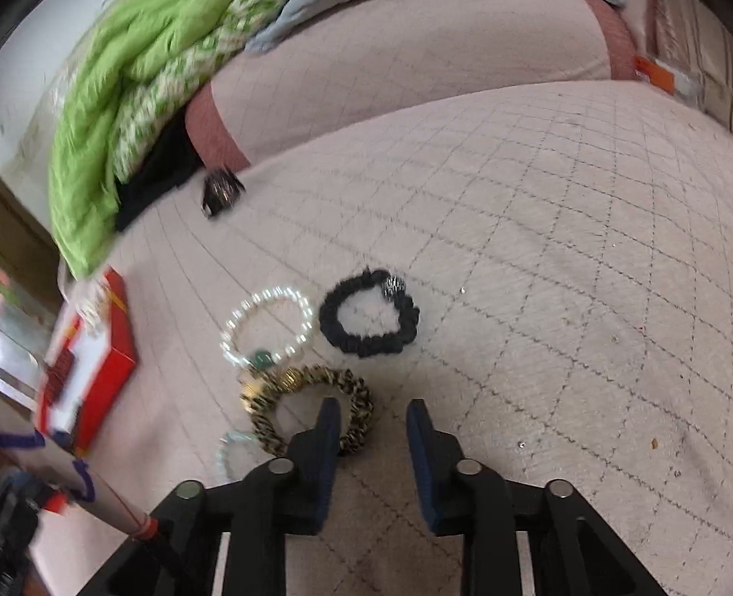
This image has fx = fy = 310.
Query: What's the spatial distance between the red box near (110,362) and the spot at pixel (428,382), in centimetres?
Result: roughly 26.3 cm
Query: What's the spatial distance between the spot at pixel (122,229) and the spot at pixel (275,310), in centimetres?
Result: roughly 54.8 cm
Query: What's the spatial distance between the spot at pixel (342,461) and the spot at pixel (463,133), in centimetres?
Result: roughly 28.8 cm
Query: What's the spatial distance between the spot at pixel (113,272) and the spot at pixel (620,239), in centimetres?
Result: roughly 56.6 cm
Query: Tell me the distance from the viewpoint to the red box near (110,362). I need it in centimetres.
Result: The camera is 19.9 cm from the red box near (110,362).
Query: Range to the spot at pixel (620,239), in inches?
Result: Roughly 5.5 in.
